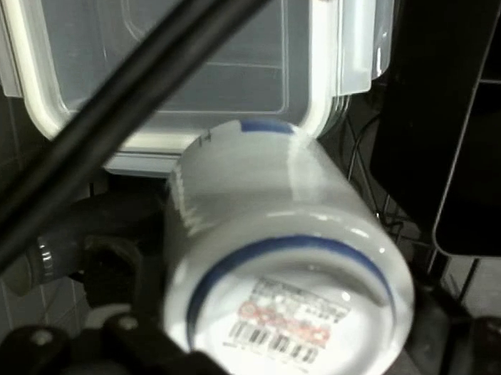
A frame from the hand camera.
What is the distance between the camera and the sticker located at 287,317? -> Around 14.2 cm.
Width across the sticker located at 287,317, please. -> I'd say 2.7 cm.
